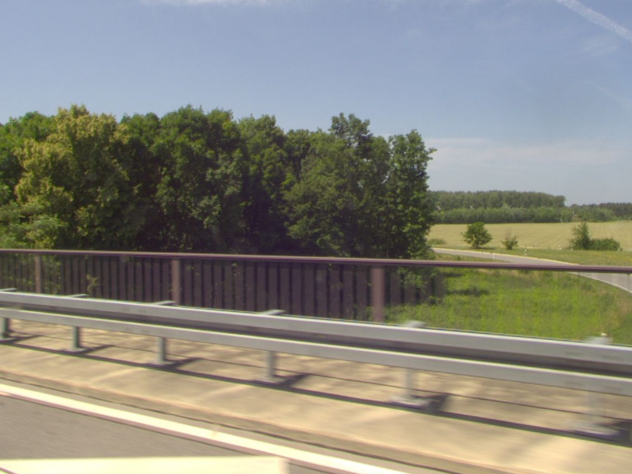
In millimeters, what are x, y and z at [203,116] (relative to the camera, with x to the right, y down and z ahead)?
(-7170, -7424, 36320)

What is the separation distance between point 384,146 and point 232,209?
26.9 metres

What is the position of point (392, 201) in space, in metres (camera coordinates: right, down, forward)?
(7.40, -3.34, 56.03)

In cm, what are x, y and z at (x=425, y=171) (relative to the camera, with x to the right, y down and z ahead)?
(1067, -620, 5652)

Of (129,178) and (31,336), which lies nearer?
(31,336)

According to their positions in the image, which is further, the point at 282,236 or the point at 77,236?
the point at 282,236

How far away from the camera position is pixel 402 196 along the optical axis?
6169 centimetres

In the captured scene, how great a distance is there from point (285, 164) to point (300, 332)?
17679mm

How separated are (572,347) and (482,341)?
5.14m

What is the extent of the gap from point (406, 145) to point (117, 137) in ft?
99.1

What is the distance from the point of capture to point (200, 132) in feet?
119

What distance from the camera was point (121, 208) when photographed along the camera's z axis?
115ft

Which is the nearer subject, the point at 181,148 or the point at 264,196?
the point at 181,148

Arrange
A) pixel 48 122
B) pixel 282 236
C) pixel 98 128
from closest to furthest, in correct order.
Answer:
pixel 98 128
pixel 48 122
pixel 282 236

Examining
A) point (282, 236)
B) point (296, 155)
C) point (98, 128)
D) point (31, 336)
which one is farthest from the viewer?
point (296, 155)

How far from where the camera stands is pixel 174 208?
3494 centimetres

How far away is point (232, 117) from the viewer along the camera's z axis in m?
42.9

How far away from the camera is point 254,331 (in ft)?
122

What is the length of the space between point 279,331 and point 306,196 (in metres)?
9.33

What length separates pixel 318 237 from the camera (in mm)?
40810

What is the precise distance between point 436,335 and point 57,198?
83.2 ft

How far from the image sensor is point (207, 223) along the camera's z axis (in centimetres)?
3383

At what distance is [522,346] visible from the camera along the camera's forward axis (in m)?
35.4
